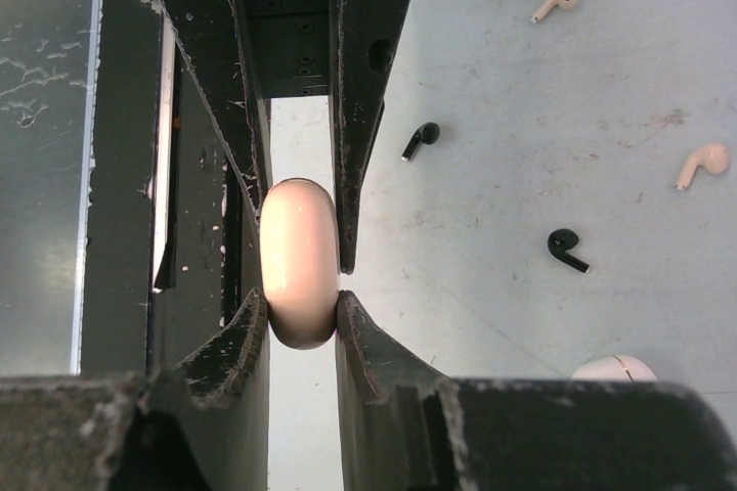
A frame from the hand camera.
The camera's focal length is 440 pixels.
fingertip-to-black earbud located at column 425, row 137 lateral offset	right: 8.1 centimeters
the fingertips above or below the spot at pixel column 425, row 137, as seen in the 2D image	below
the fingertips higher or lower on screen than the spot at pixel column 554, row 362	higher
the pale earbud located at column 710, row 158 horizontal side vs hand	right
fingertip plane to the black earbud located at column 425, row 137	16.6 centimeters
